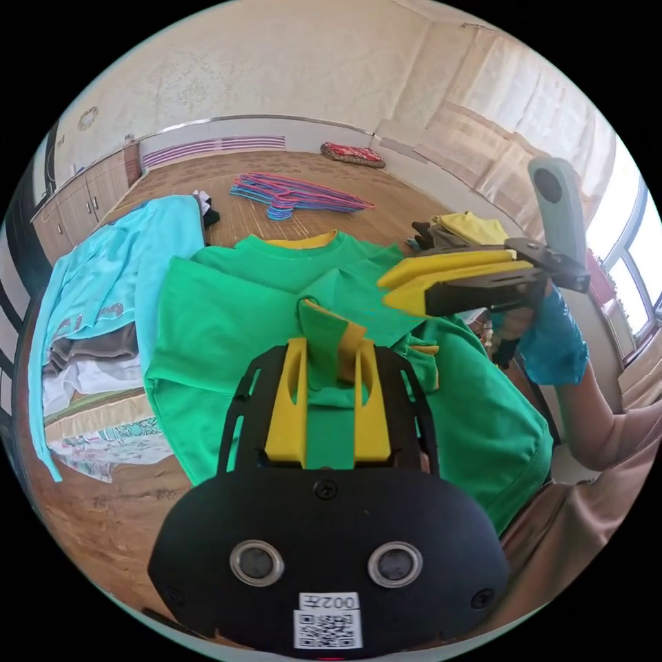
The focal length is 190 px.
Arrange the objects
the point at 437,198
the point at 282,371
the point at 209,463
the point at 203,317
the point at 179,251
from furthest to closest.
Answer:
the point at 437,198 > the point at 179,251 > the point at 203,317 > the point at 209,463 > the point at 282,371

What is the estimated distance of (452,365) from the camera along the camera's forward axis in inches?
11.71

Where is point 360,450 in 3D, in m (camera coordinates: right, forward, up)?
(0.009, 0.062, -0.040)

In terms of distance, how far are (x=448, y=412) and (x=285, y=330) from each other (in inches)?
10.70

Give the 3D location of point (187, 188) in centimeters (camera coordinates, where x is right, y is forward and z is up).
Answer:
(-64.2, 54.7, 64.9)

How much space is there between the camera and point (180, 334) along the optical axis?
19.7 centimetres

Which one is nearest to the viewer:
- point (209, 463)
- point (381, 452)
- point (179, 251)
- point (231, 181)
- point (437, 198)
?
point (381, 452)

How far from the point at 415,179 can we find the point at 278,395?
1.970 meters

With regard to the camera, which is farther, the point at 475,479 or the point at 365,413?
the point at 475,479

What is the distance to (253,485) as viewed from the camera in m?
0.045

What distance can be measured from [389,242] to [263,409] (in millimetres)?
591

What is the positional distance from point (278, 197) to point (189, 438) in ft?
1.689

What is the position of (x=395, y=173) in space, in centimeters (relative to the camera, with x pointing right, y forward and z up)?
(57.2, 138.7, 153.4)

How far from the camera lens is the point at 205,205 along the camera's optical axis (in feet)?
1.227

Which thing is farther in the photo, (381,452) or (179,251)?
(179,251)

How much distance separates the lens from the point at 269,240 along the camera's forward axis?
37.8cm

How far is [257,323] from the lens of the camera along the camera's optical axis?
0.241 metres

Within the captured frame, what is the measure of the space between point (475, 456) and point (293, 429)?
0.278 meters

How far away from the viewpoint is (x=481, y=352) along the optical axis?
31.7 cm

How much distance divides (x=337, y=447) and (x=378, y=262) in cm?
37.6

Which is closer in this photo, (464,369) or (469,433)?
(469,433)

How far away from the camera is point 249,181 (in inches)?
19.99

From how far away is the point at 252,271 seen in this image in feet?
1.032
